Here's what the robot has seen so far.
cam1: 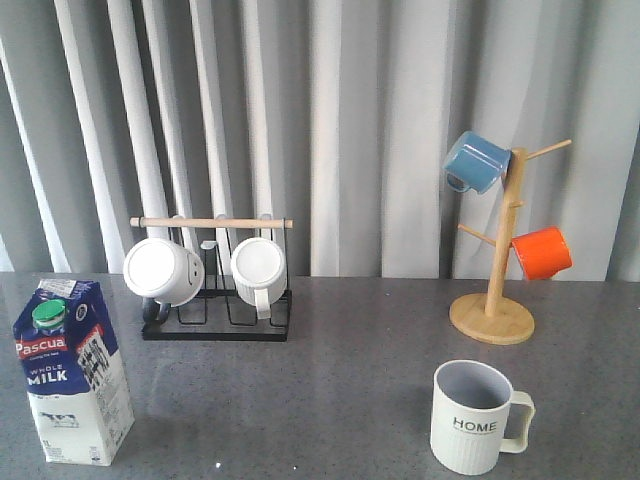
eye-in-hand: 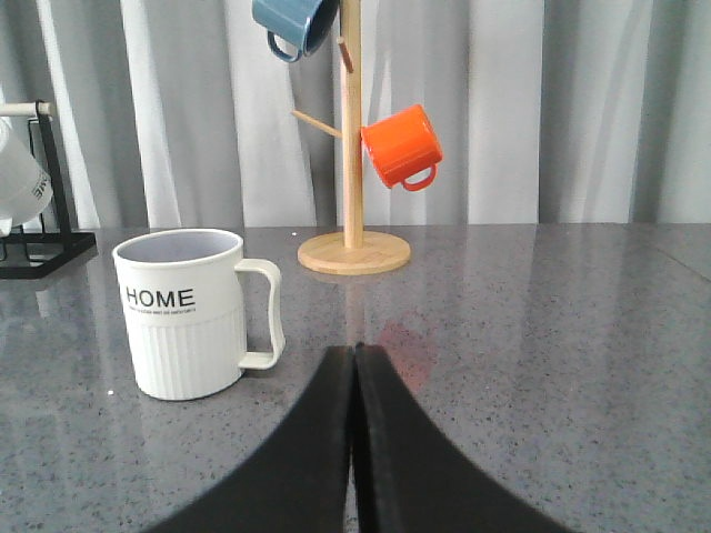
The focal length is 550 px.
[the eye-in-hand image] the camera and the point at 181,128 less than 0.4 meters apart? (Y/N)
N
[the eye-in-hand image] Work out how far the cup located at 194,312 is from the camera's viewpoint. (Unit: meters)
Its depth is about 0.342 meters.
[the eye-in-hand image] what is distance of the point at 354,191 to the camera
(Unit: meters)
About 0.613 meters.
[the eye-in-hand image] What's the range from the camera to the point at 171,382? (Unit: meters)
The point at 171,382 sits about 0.356 meters away.
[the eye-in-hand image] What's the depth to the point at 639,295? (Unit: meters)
0.511 meters from the camera.
